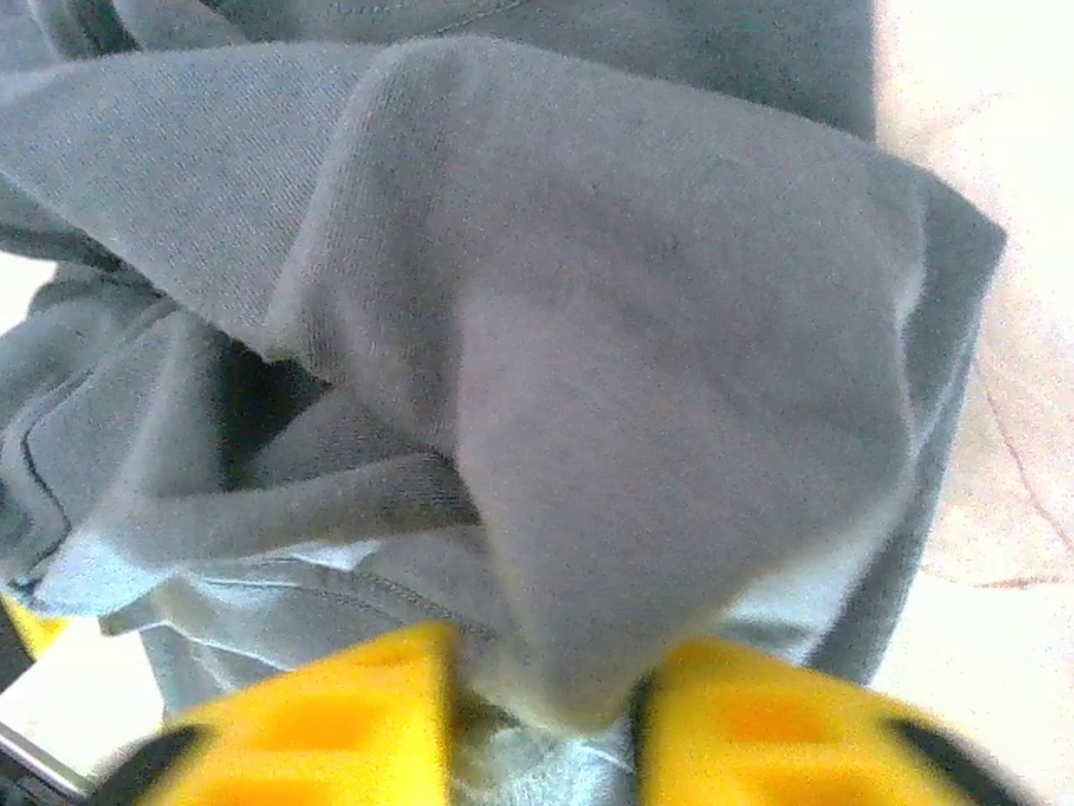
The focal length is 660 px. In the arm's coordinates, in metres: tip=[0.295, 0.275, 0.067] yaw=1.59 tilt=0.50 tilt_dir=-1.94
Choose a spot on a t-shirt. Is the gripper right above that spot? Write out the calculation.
T-shirt: pixel (638, 301)
Where the gripper would land: (659, 502)
Offset right in the picture ≈ 0.006 m (as if seen from straight overhead; perspective puts the point's pixel left of the landing spot)
Offset up in the picture ≈ 0.047 m
Picture right, in the arm's axes = (cos(yaw), sin(yaw)) = (cos(1.59), sin(1.59)) = (-0.019, 1.000)
Picture up, in the arm's axes = (-sin(yaw), cos(yaw)) = (-1.000, -0.019)
Move = offset right · picture right + offset up · picture up = 0.006 · (-0.019, 1.000) + 0.047 · (-1.000, -0.019) = (-0.047, 0.005) m
New position = tip + move = (0.295, 0.275) + (-0.047, 0.005) = (0.248, 0.280) m
Length of the move = √((-0.047)² + 0.005²) = 0.047 m
Lined up (within 0.02 m)? 0.047 ≥ 0.02, so no
